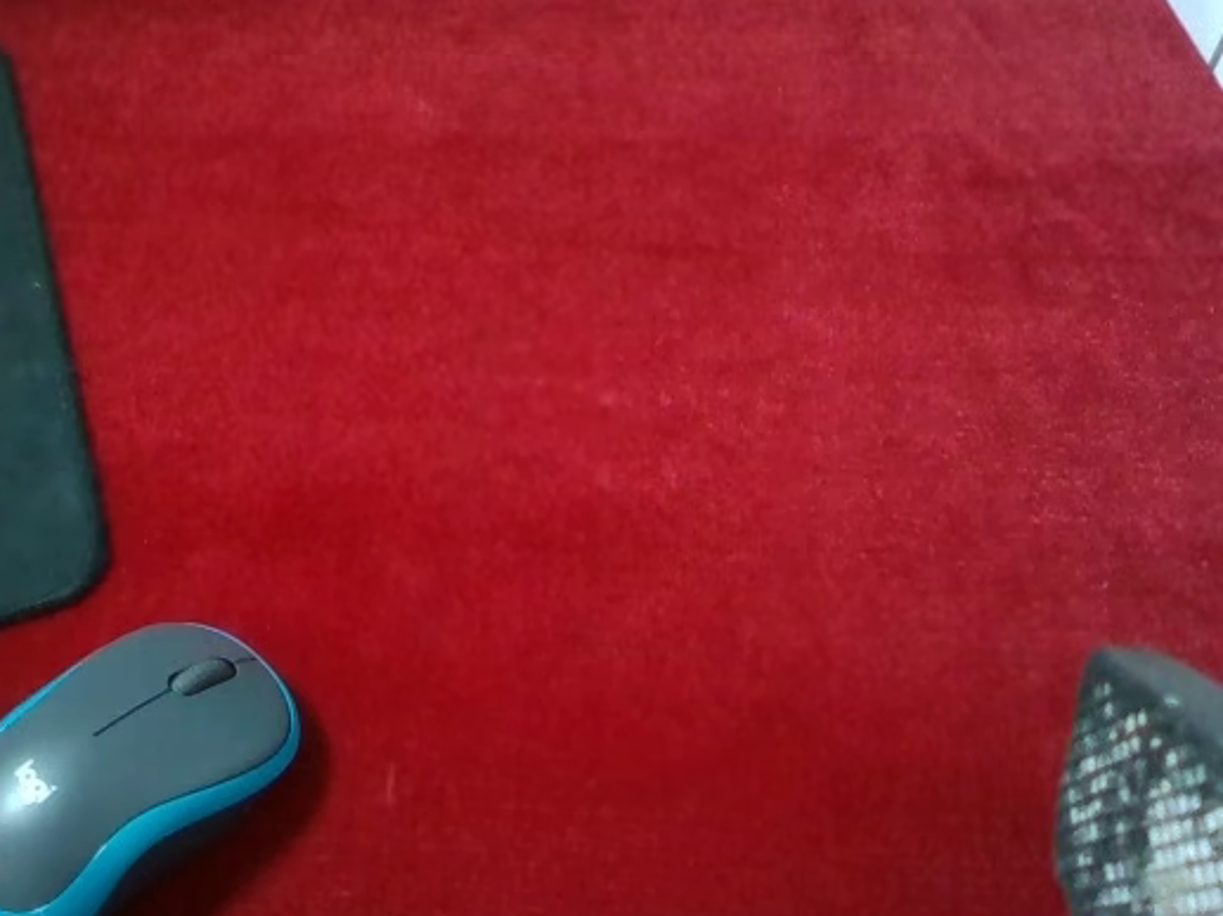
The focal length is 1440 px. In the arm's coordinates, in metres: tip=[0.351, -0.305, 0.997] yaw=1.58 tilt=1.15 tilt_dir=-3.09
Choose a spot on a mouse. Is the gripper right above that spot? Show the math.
Mouse: pixel (138, 751)
Spot straight below the gripper: below the picture
Error right in the picture ≈ -0.092 m
Error up in the picture ≈ 0.119 m
Picture right, in the arm's axes = (cos(yaw), sin(yaw)) = (cos(1.58), sin(1.58)) = (-0.009, 1.000)
Picture up, in the arm's axes = (-sin(yaw), cos(yaw)) = (-1.000, -0.009)
Move = error right × picture right + error up × picture up = -0.092 × (-0.009, 1.000) + 0.119 × (-1.000, -0.009) = (-0.118, -0.093) m
Target = tip + move = (0.351, -0.305) + (-0.118, -0.093) = (0.233, -0.398) m
Distance to move = √((-0.118)² + (-0.093)²) = 0.150 m
Lined up (within 0.02 m)? 0.150 ≥ 0.02, so no
